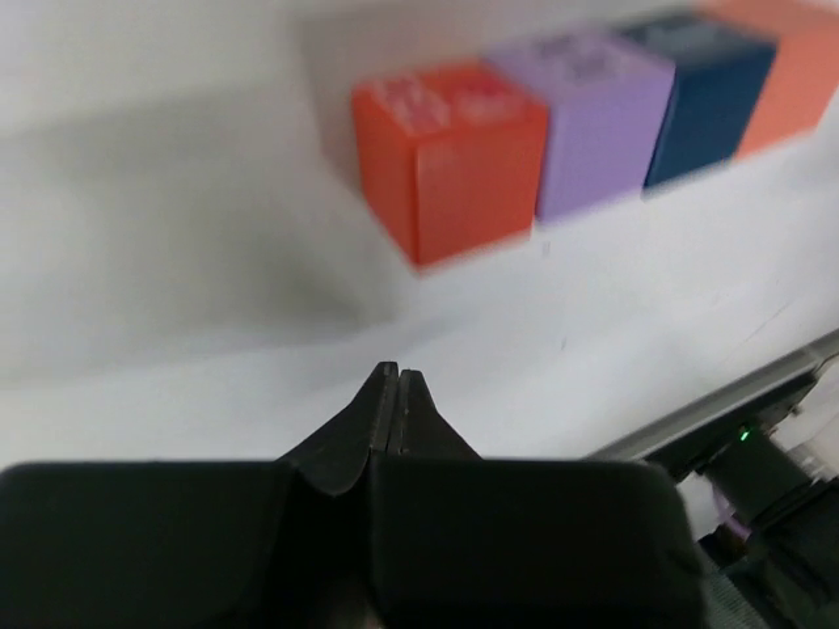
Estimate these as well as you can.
Operator: Sweeping the red-orange block at (450, 136) away from the dark blue wood cube at (724, 62) means moving it which way in the image, left or right?
(a) right
(b) left
Robot: (b) left
Operator: Assuming x increases rightward, does the purple block at (604, 88) have a larger x-coordinate than the image's centre pixel?
(a) yes
(b) no
Robot: (a) yes
Operator: With image x growing to the right, if the target is the purple block at (604, 88) and the gripper is at the red-orange block at (450, 136), is the error (target x minus gripper x) negative or positive?
(a) positive
(b) negative
Robot: (a) positive
Operator: Placing a thin print of this photo face down on a lightbox and looking down through the paper, which side would the dark blue wood cube at (724, 62) appear on: left or right?
(a) left
(b) right
Robot: (a) left
